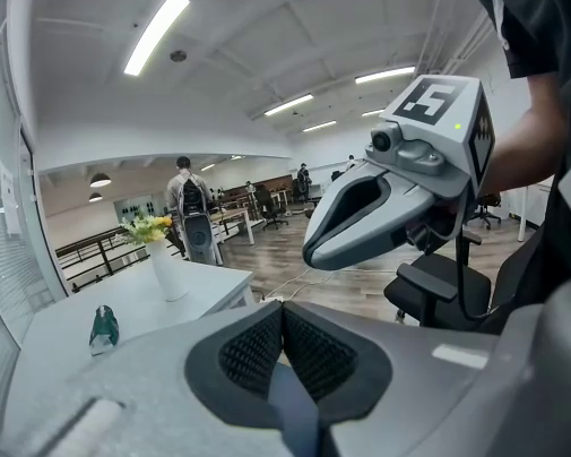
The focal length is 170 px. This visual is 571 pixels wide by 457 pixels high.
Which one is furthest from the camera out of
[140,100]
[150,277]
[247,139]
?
[247,139]

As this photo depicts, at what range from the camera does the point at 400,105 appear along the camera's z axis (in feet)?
0.388

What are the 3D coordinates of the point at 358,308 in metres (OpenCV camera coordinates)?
(0.603, 0.660, 1.279)

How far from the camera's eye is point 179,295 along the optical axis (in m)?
0.570

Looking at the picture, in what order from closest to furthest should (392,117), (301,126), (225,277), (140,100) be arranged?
1. (392,117)
2. (225,277)
3. (140,100)
4. (301,126)

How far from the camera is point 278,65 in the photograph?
106.41 inches

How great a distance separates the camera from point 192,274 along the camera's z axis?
76.5 centimetres

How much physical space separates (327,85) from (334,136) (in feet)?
6.155

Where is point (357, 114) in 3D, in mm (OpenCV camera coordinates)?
(2364, -3638, 4589)

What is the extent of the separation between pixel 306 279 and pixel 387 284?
824 mm

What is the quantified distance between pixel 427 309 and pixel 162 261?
101.5 cm

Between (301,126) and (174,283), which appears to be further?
(301,126)

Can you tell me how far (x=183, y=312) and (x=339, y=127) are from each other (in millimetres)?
6193

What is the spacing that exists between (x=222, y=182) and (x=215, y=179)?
0.258 metres

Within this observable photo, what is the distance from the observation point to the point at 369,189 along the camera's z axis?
0.150 m

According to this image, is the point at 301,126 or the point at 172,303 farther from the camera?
the point at 301,126

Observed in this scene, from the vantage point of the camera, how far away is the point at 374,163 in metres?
0.144

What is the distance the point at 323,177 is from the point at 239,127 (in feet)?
10.375

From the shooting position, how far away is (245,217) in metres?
3.257

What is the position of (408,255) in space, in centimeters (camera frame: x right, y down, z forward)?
(143.7, 32.4, 174.1)

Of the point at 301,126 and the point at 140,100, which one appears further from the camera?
the point at 301,126

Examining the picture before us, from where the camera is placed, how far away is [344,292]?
1511 mm

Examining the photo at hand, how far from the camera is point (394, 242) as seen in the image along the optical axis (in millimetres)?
109
